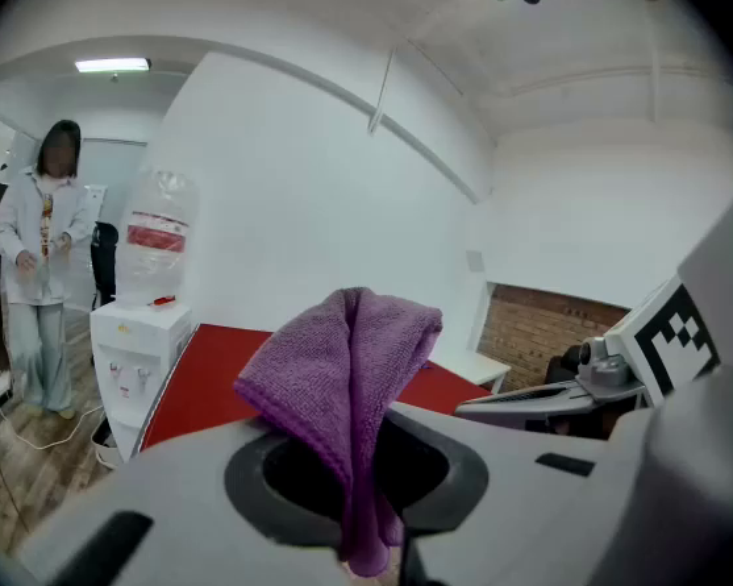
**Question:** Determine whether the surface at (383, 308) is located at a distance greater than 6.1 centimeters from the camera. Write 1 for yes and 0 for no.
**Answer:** 1

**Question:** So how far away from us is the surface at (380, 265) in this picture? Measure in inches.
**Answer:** Looks like 48.9 inches.

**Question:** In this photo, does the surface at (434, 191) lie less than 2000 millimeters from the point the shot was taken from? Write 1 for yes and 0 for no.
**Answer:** 1

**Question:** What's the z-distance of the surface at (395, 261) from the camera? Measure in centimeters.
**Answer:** Close to 130.5 centimeters.

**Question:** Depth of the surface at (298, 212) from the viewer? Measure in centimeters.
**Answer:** Somewhere near 90.4 centimeters.

